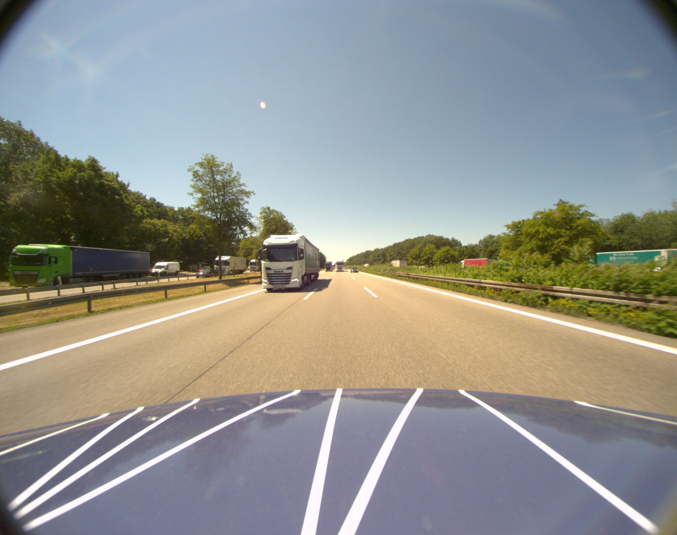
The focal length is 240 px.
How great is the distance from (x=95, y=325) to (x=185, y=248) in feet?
214

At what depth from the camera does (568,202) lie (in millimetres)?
35200

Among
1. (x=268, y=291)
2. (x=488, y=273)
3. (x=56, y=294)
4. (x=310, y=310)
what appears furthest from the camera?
(x=56, y=294)

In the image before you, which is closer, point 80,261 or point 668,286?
point 668,286

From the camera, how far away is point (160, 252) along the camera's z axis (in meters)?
47.5

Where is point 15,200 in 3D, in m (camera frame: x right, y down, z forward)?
(-35.99, -7.76, 26.40)

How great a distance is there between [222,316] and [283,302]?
337 cm

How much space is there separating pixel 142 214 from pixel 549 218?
6186 centimetres

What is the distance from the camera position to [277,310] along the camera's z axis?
944 centimetres

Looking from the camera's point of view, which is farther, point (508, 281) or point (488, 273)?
point (488, 273)

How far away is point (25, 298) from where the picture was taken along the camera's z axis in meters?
16.0

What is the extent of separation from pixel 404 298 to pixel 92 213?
42.0 m

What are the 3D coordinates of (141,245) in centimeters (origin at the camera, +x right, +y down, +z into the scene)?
(-3949, -497, 4740)

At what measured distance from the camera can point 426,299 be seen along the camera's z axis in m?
11.2

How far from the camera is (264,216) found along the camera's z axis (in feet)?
155

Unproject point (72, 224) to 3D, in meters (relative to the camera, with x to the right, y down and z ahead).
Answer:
(-40.58, -6.97, 36.08)

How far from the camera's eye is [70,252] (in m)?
22.7

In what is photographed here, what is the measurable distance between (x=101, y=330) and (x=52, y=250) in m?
23.5

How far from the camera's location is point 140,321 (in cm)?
805

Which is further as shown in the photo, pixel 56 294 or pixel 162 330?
pixel 56 294

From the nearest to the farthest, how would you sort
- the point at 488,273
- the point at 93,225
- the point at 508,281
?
the point at 508,281
the point at 488,273
the point at 93,225

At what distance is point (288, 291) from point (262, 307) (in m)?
6.53

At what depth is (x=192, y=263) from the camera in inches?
2522
